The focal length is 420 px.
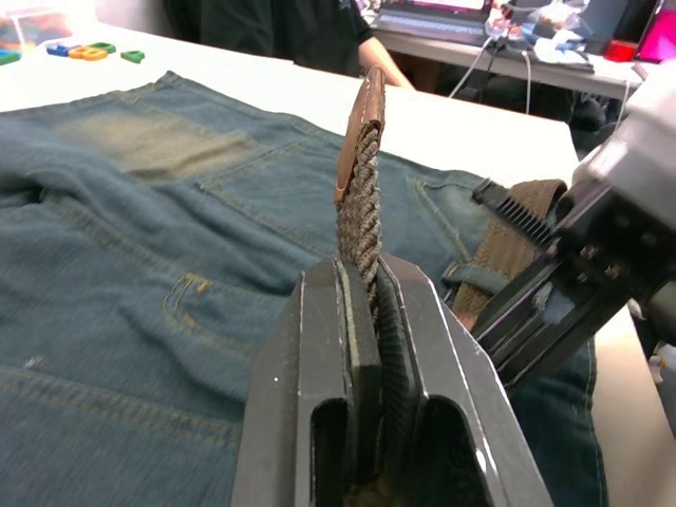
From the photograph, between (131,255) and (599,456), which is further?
(131,255)

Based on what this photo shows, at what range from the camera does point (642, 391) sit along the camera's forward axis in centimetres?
24.0

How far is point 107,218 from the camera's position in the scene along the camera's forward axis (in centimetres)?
26.2

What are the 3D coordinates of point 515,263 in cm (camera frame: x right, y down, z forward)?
(11.2, 0.8, 25.5)

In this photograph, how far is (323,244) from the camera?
0.938 feet

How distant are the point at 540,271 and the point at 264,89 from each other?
1.624 feet

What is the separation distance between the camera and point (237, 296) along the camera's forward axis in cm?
23.5

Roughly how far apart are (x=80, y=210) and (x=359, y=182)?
22.8 centimetres

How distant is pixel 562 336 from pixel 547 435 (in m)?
0.064

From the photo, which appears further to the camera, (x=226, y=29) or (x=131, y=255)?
(x=226, y=29)

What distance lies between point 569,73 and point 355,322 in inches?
52.25

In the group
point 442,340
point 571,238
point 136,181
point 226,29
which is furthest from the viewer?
point 226,29

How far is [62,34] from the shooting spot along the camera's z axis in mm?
611

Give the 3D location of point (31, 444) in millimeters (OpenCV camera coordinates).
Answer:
(-122, 78, 165)

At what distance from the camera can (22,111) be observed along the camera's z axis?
0.404 m

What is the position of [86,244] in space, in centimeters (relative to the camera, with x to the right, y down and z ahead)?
(-14.8, -0.4, 24.5)

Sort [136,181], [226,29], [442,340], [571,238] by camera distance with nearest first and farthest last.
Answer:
[442,340] → [571,238] → [136,181] → [226,29]

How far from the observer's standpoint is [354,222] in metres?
0.101

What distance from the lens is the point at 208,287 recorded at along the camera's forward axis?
237mm

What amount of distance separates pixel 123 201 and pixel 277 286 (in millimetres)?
123

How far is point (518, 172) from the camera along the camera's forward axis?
44.7 cm

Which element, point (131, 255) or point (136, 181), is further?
point (136, 181)

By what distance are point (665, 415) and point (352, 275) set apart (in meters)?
0.250
